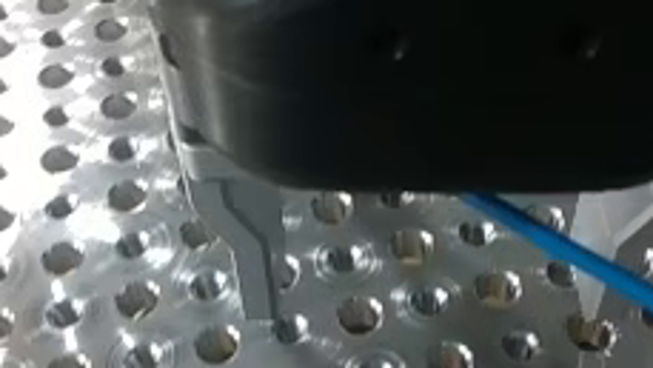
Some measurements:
Q: Check whether the distance from the camera to point (61,312) is below 3.2 inches. (yes/no)
A: no
Q: Estimate the camera's range to point (460,206). (in inches) Roughly is fine. Reply in plain English.
A: Its depth is about 7 inches.
Q: How far is point (543,335) from where the picture was taken, in inches? Roughly is fine. Reply in plain English.
A: Looks like 6 inches.
Q: Depth reading at point (537,309), in inches? Roughly is fine. Reply in plain English.
A: Maybe 7 inches.
